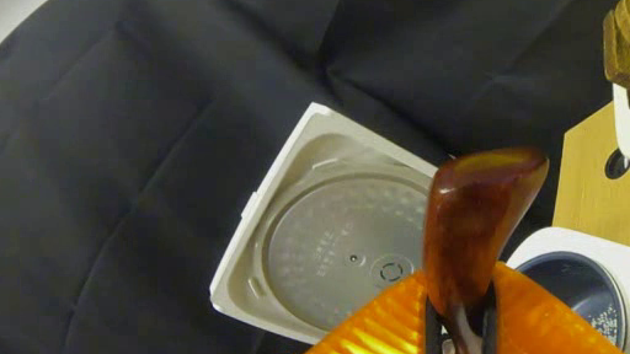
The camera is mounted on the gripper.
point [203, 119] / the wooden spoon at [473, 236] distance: 37 inches
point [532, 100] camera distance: 26 inches
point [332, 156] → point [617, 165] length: 18 inches
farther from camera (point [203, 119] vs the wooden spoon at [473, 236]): Point [203, 119]
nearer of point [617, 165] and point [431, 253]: Point [431, 253]
